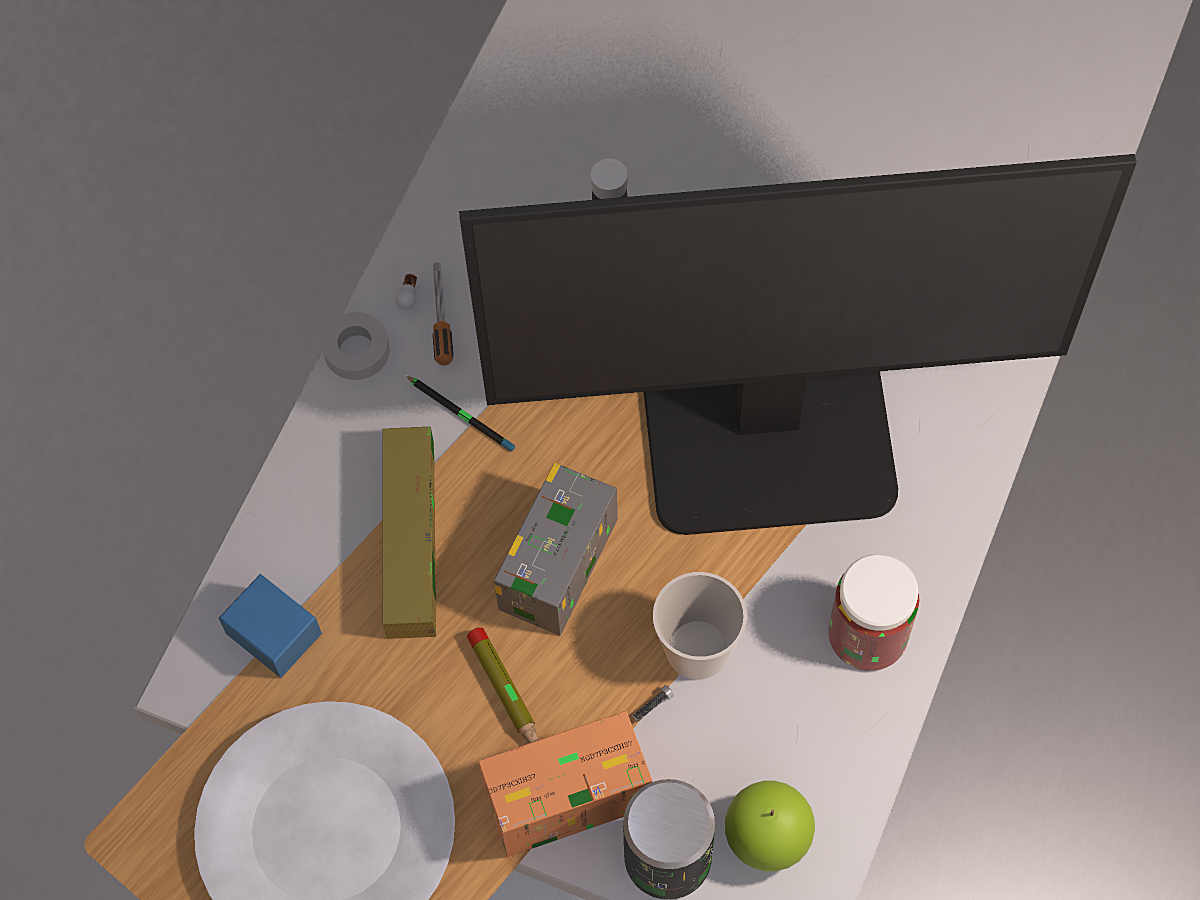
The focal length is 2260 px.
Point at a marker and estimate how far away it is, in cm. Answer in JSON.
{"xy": [502, 684], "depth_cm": 195.9}
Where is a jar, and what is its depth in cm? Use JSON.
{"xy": [873, 612], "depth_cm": 188.1}
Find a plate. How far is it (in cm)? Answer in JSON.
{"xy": [325, 810], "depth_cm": 192.8}
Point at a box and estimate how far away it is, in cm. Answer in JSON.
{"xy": [556, 549], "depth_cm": 195.2}
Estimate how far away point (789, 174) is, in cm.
219.3
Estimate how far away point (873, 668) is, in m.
1.966
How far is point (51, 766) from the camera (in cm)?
265.3
